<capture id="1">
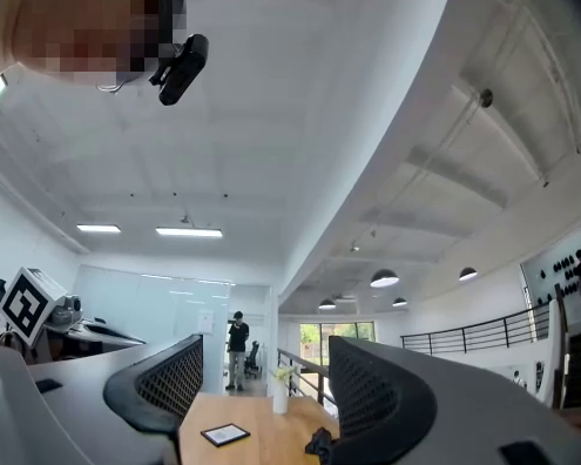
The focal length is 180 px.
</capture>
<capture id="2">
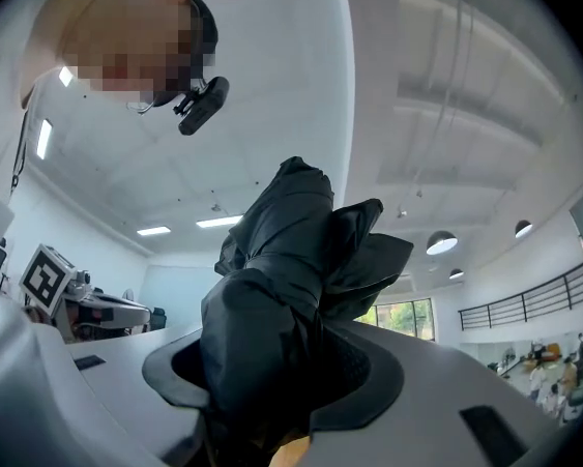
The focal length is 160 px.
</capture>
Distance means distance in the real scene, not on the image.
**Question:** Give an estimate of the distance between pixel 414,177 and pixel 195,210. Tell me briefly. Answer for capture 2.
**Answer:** 497 cm or so.

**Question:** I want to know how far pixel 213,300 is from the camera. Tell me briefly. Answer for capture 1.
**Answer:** Looks like 321 cm.

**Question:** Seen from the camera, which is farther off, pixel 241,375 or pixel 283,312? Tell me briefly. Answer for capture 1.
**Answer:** Pixel 283,312 is further.

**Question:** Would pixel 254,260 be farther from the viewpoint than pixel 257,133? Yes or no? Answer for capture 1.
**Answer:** yes

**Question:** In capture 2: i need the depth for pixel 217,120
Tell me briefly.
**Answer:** Somewhere near 186 cm.

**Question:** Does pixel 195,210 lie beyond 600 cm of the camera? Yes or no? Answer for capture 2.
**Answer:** no

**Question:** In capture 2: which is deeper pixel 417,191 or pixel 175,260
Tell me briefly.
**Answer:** Pixel 175,260 is further away.

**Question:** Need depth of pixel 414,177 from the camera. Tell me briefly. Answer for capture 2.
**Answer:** The camera is 253 cm from pixel 414,177.

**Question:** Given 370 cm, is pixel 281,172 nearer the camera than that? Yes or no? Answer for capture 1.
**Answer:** yes

